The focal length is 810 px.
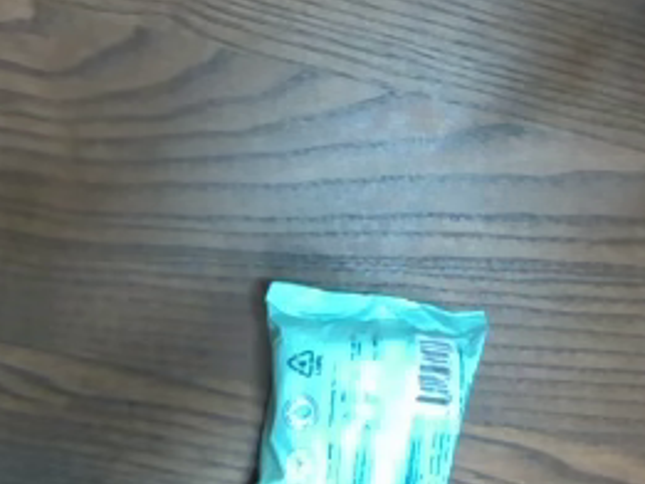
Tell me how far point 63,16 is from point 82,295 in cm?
10.0

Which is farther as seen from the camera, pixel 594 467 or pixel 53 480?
pixel 594 467

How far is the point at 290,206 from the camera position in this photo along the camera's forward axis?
0.303 meters

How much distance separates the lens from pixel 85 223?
294 mm

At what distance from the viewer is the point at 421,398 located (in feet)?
0.936

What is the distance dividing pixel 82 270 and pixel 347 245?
0.317 feet

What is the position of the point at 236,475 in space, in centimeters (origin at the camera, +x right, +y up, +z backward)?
(-3.2, -8.8, -30.5)

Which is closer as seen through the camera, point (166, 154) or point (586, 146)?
point (166, 154)

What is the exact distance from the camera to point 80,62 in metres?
0.291

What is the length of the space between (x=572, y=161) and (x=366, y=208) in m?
0.086

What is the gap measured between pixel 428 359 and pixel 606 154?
113mm

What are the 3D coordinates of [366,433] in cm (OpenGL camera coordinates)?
(1.6, -6.8, -28.5)

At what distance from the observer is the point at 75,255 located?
294 mm

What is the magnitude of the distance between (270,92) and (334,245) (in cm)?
6.2

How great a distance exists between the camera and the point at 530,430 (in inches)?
12.56

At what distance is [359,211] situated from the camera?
30.6 centimetres

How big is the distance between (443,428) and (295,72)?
0.464ft

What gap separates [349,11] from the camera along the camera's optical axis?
302 millimetres

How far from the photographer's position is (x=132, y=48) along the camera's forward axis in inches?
11.54

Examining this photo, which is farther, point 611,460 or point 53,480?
point 611,460

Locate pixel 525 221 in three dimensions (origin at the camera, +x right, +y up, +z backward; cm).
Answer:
(8.1, 0.8, -31.5)
